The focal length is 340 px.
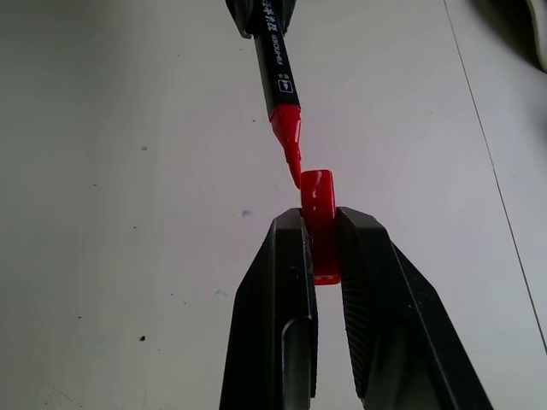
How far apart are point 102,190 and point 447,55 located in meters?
0.29

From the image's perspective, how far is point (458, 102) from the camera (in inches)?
10.49

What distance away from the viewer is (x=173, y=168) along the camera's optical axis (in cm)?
17.8

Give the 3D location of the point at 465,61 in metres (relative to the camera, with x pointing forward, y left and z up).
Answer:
(0.291, -0.172, 0.125)

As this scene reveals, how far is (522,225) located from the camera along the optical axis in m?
0.23

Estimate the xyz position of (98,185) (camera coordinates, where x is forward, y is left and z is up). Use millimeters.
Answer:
(163, 83, 9)

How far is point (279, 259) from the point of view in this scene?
0.07 metres

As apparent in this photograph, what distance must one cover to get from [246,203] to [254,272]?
0.11 meters

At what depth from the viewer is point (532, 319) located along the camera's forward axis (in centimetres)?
20.8

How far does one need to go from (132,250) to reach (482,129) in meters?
0.27

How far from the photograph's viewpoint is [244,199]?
18.3cm

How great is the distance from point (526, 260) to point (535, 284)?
0.050ft

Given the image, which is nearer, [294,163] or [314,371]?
[314,371]

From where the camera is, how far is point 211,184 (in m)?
0.18

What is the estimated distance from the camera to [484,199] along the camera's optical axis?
234 mm

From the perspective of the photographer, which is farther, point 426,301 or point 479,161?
point 479,161

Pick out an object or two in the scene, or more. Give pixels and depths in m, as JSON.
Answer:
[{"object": "cap", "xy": [317, 210], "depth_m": 0.097}]

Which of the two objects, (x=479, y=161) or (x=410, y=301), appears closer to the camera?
(x=410, y=301)
